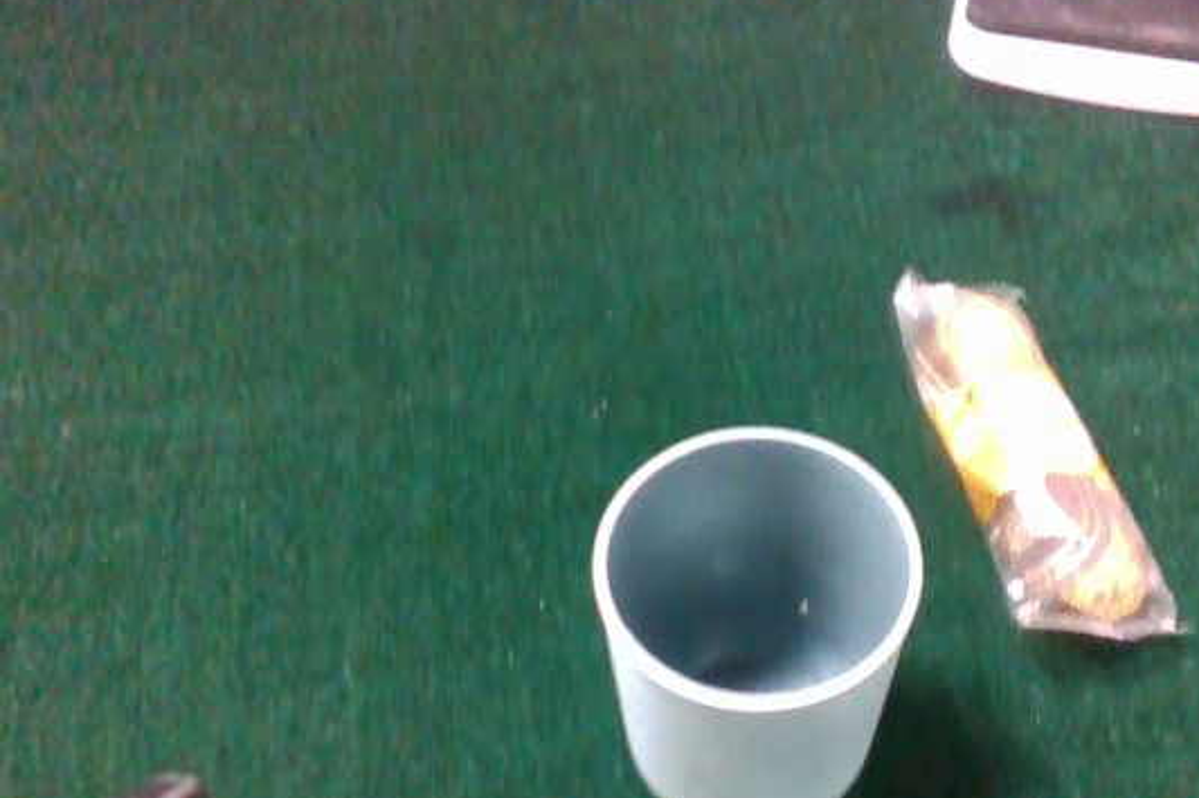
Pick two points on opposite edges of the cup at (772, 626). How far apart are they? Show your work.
Real size ~ 7.0 cm
Edges: (609, 662), (921, 595)
Size in the image = sqrt((921 - 609)**2 + (662 - 595)**2) = 319 px
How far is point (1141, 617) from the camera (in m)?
0.392
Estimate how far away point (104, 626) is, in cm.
40.3
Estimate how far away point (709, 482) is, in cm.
32.9
